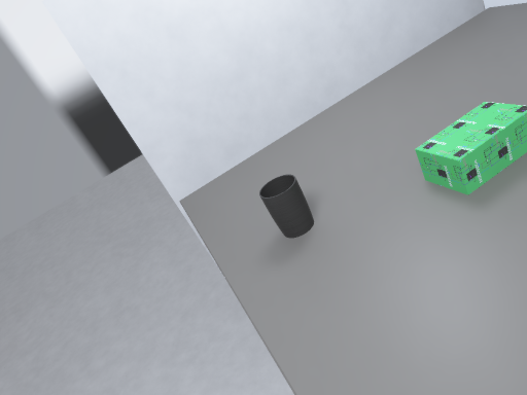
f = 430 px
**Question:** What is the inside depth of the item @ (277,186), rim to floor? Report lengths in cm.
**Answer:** ~7.1 cm

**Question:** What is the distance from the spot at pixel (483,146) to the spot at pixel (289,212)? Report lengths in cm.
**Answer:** ~24.8 cm

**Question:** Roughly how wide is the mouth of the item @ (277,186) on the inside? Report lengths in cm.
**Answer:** ~5.2 cm

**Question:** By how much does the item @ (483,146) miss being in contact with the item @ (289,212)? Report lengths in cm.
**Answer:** ~15.8 cm

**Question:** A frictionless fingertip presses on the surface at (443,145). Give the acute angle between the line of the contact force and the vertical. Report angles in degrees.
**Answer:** ~0 deg

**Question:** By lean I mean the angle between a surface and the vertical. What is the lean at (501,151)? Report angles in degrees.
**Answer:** ~0 deg

